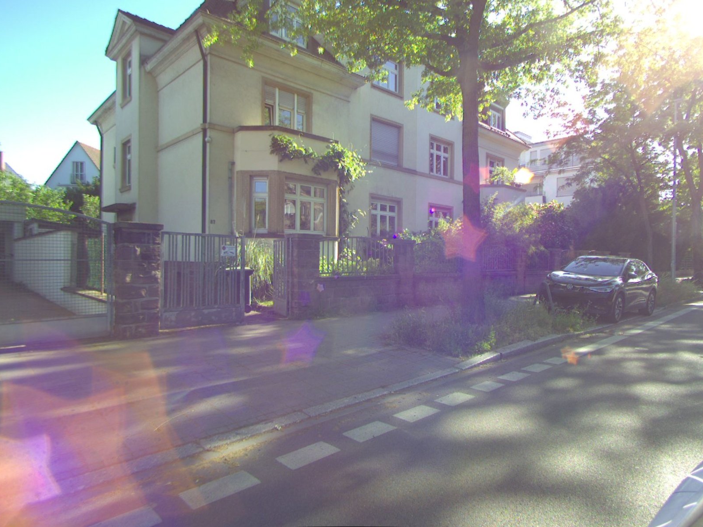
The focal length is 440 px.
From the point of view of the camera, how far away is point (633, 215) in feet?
86.7

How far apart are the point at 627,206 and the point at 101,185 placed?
2907 centimetres

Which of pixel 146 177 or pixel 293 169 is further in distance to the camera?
pixel 146 177

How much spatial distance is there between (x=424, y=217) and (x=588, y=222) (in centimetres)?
1286

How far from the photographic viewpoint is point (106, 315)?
6.96 m

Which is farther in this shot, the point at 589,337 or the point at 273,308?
the point at 273,308

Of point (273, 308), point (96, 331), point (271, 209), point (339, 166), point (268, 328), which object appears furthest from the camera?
point (339, 166)

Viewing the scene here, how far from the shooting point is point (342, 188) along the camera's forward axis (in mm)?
16216

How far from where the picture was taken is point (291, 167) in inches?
538

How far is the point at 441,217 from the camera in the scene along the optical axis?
18782mm

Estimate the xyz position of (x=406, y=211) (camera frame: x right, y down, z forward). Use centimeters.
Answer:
(246, -222, 1947)

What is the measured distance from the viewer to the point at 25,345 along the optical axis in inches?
251

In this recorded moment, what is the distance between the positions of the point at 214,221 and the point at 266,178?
2.01m

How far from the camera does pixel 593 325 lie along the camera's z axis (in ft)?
31.8

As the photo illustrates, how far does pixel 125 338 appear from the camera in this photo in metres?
6.93

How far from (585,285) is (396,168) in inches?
398

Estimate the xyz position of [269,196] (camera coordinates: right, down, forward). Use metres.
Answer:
(-2.53, -1.98, 13.38)

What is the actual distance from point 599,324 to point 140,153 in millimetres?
15489

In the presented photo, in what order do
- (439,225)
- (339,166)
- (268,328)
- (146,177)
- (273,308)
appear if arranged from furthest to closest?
(439,225), (146,177), (339,166), (273,308), (268,328)

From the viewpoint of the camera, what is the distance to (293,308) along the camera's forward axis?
946cm

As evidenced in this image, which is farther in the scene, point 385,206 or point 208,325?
point 385,206

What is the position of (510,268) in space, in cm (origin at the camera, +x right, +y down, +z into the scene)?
(592, 17, 1627)

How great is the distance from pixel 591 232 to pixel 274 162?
21514 millimetres
